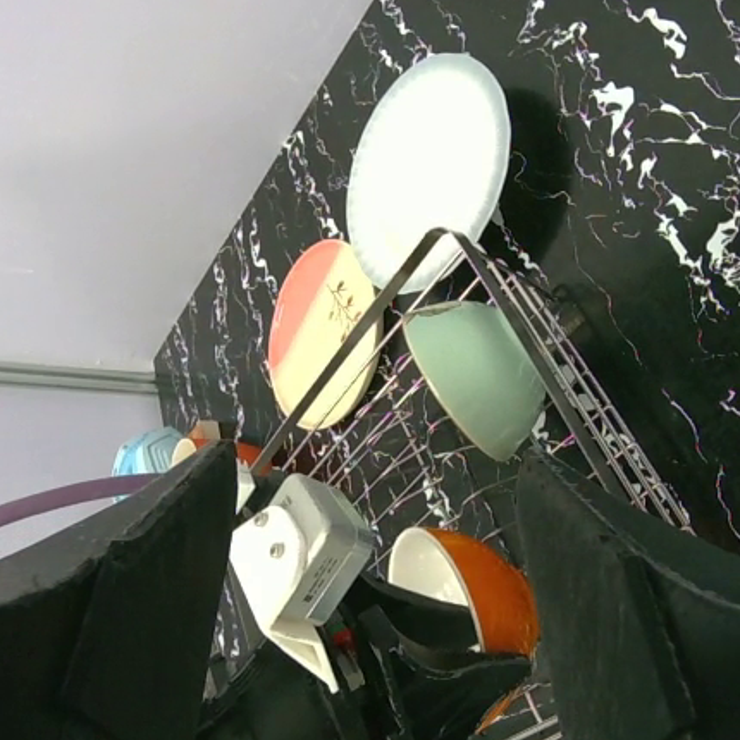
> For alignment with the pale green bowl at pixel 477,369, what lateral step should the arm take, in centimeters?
Around 6.2cm to the right.
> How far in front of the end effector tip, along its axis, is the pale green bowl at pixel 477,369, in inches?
Roughly 7.3in.
